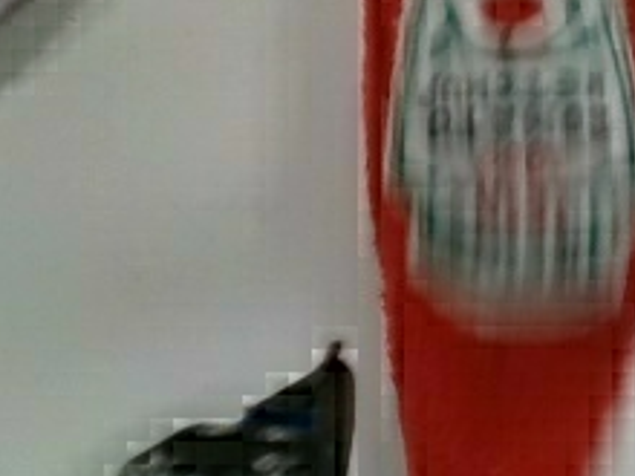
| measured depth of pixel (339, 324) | 226 mm |
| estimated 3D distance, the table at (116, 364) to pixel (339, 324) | 57 mm |
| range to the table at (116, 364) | 230 mm |
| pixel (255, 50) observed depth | 231 mm |
